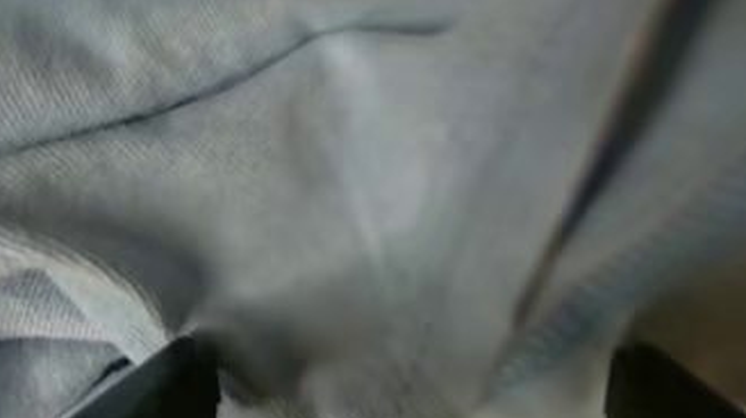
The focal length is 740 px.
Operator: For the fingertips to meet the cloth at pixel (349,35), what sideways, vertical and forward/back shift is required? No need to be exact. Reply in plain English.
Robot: Move the gripper 0.01 meters left, 0.04 meters up and 0.02 meters forward.
